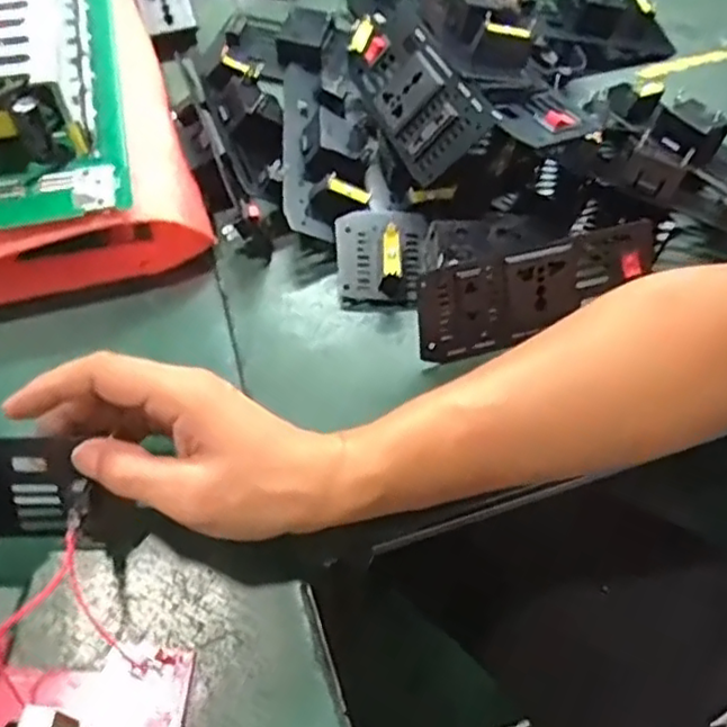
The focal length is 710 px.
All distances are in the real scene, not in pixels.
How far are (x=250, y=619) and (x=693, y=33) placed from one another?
1.839 ft

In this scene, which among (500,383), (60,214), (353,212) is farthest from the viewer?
(353,212)

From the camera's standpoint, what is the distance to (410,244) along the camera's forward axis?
1.420 feet

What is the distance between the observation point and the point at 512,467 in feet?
1.128

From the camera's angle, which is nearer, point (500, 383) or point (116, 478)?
point (116, 478)

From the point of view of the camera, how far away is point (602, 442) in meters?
0.342

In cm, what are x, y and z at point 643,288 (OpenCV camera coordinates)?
(13.7, -3.7, 34.8)

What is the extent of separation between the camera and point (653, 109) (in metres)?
0.502

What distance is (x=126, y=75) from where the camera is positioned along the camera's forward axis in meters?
0.444

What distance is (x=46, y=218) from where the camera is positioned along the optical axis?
1.246 feet

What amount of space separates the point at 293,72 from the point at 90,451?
30.5 centimetres

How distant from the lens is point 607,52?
0.527 m

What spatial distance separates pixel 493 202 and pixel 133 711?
349mm

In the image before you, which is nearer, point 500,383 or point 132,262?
point 500,383

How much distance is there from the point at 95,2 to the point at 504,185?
11.37 inches

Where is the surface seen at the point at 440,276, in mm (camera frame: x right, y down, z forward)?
(42, -47, 384)

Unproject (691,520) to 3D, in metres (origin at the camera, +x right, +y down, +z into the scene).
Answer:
(0.516, 0.247, 1.114)

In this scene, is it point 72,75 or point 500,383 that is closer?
point 500,383

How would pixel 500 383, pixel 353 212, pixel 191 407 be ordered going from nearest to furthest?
pixel 191 407 → pixel 500 383 → pixel 353 212

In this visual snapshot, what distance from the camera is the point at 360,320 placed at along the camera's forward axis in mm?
420

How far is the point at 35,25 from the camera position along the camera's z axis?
38.3cm

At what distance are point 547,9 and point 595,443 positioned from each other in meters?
0.348

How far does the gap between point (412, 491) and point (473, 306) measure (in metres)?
0.116
